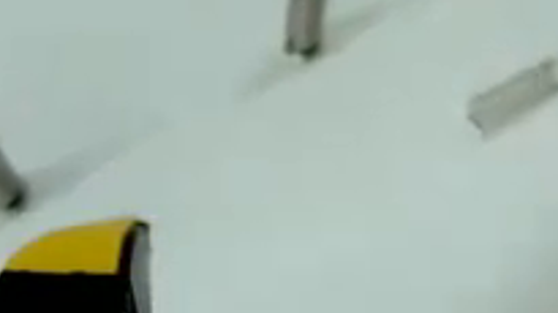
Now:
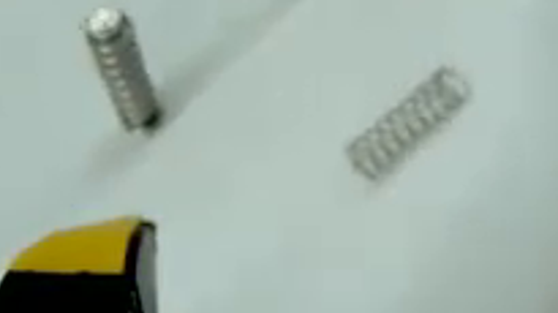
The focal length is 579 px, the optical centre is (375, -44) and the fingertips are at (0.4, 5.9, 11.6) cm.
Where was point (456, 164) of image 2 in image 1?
[550, 135]
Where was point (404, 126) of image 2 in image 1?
[513, 98]
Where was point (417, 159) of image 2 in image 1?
[521, 126]
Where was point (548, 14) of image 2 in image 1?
out of view
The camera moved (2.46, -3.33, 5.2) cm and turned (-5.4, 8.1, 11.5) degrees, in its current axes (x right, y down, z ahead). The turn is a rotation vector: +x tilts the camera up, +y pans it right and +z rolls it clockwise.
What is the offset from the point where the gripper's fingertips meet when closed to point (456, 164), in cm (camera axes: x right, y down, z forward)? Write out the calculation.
Match in image 1: (550, 135)
Lens distortion: noticeable, but triangulation still works here
Without the rotation = (550, 135) rotated by (5.4, -8.1, -11.5) degrees = (486, 44)
Disparity in y = 44 - 164 = -120 px
Pixels from centre = 44 - (-44) = 88 px
Depth = (focal length × move down - pixels from centre × move ahead) / disparity = (579 × (-3.33) - 88 × 5.2) / (-120) = (-1928.07 - 457.6) / (-120) = -2385.67 / (-120) = 19.9 cm
Right of the camera ≈ 2.9 cm
Down from the camera ≈ 7.5 cm
From the fingertips = (right, down, depth) - fingertips = (2.9, 7.5, 19.9) - (0.4, 5.9, 11.6) = (2.5, 1.6, 8.3) cm
Between the fingers? no
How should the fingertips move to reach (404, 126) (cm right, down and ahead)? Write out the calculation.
Match in image 1: (513, 98)
Lens distortion: small
Without the rotation = (513, 98) rotated by (5.4, -8.1, -11.5) degrees = (447, 18)
Disparity in y = 18 - 126 = -108 px
Pixels from centre = 18 - (-44) = 62 px
Depth = (focal length × move down - pixels from centre × move ahead) / disparity = (579 × (-3.33) - 62 × 5.2) / (-108) = (-1928.07 - 322.4) / (-108) = -2250.47 / (-108) = 20.8 cm
Right of the camera ≈ 1.1 cm
Down from the camera ≈ 6.3 cm
From the fingertips = (right, down, depth) - fingertips = (1.1, 6.3, 20.8) - (0.4, 5.9, 11.6) = (0.7, 0.4, 9.2) cm
Between the fingers? no
